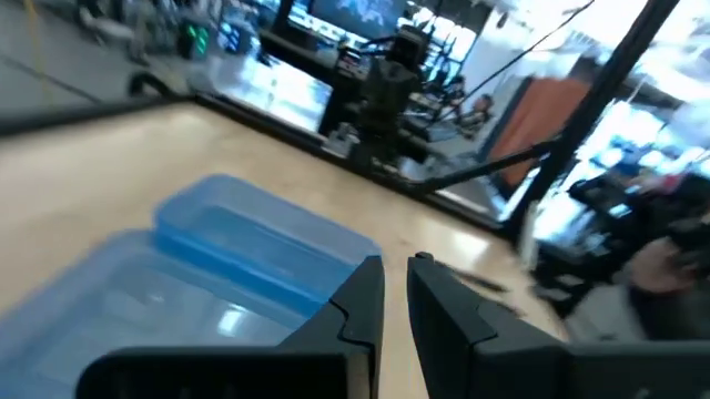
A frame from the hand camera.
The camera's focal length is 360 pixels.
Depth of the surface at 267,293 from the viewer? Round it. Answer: Approx. 13 in
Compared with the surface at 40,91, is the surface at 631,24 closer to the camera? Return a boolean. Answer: True
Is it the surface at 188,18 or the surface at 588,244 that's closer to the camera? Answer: The surface at 588,244
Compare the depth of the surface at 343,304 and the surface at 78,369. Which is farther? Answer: The surface at 78,369
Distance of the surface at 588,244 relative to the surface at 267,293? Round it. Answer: Approx. 30 in
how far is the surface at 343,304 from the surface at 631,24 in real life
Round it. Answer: Approx. 33 in
